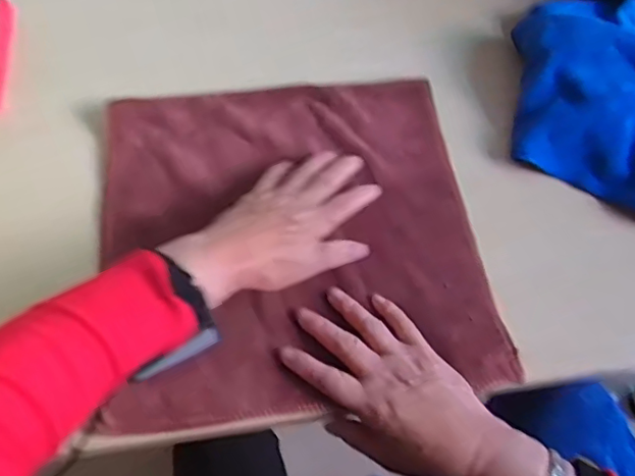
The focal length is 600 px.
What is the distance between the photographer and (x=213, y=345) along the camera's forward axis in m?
0.463

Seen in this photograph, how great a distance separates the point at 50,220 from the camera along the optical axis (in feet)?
2.202

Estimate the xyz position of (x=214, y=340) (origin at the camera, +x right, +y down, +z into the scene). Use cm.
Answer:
(-7.9, 7.8, 46.3)

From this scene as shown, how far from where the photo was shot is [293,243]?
466 mm

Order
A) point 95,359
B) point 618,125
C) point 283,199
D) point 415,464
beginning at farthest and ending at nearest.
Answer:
1. point 618,125
2. point 283,199
3. point 415,464
4. point 95,359

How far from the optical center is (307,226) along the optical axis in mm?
476

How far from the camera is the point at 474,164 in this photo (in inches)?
22.78

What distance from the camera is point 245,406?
46.2 cm

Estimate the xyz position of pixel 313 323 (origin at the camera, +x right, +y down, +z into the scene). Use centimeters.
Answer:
(-0.3, 6.7, 47.8)

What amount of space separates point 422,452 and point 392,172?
0.803 ft

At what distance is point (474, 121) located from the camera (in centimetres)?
61.6

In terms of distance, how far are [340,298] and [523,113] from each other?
27.5 centimetres

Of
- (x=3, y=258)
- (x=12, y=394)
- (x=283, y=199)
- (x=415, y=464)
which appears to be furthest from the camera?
(x=3, y=258)

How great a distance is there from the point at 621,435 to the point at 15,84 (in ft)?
2.443

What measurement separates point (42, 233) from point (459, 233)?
18.03 inches

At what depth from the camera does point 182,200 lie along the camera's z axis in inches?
21.18

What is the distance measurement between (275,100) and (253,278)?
8.94 inches

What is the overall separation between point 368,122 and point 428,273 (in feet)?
0.550

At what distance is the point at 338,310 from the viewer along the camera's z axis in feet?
1.611

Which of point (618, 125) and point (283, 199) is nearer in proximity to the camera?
point (283, 199)

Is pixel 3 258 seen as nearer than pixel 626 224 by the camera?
No

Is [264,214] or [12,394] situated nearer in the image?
[12,394]

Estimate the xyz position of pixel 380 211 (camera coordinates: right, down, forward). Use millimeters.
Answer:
(55, -24, 523)
